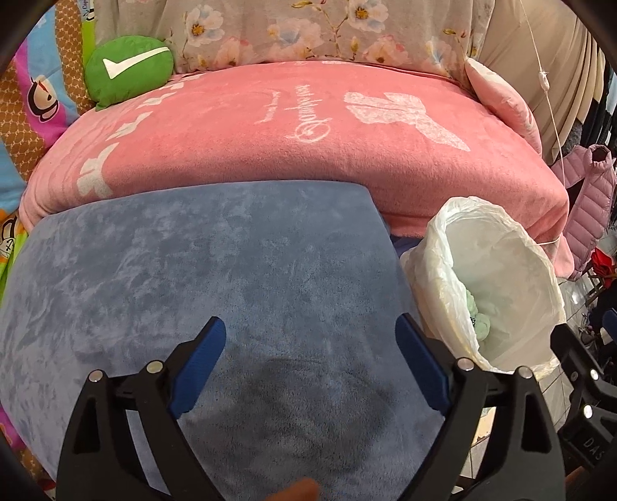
Measured point to point, the blue cloth near (x=174, y=270) and pixel (x=288, y=267) are 123 mm apart.
Measured from the camera, the blue cloth near (x=174, y=270) is 222 mm away.
Checking pixel (x=378, y=307) against pixel (x=340, y=130), the farther from the camera turns out to be pixel (x=340, y=130).
Out of pixel (x=321, y=301) and pixel (x=152, y=205), closest to the camera is pixel (x=321, y=301).
The camera sees pixel (x=292, y=453) at a depth of 130 mm.
